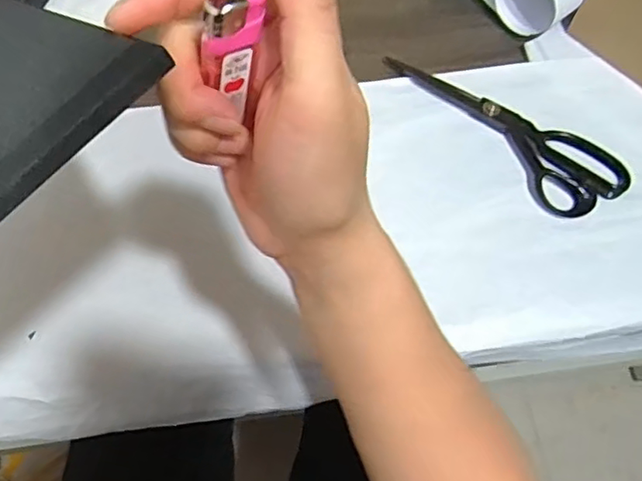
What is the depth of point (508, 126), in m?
0.547
